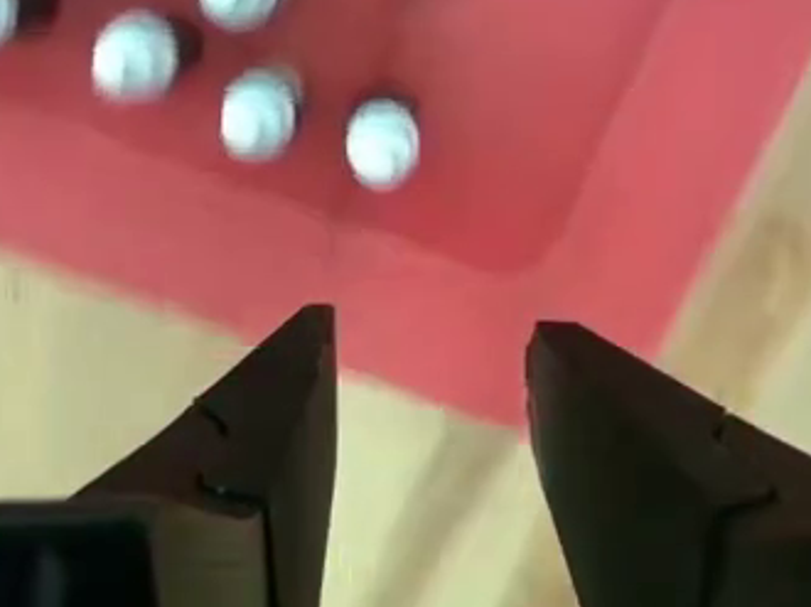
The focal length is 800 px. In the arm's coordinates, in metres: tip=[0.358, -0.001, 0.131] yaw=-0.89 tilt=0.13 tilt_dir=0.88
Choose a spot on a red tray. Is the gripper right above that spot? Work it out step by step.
Red tray: at (608, 126)
Where the gripper would land: (415, 176)
Offset right in the image ≈ 0.054 m
Offset up in the image ≈ 0.016 m
Image right, in the arm's axes = (cos(yaw), sin(yaw)) = (cos(-0.89), sin(-0.89)) = (0.629, -0.777)
Image up, in the arm's axes = (-sin(yaw), cos(yaw)) = (0.777, 0.629)
Move = offset right × image right + offset up × image up = 0.054 × (0.629, -0.777) + 0.016 × (0.777, 0.629) = (0.046, -0.032) m
Goal = tip + move = (0.358, -0.001) + (0.046, -0.032) = (0.404, -0.033) m
Distance to move = √(0.046² + (-0.032)²) = 0.056 m
Lined up (within 0.02 m)? 0.056 ≥ 0.02, so no
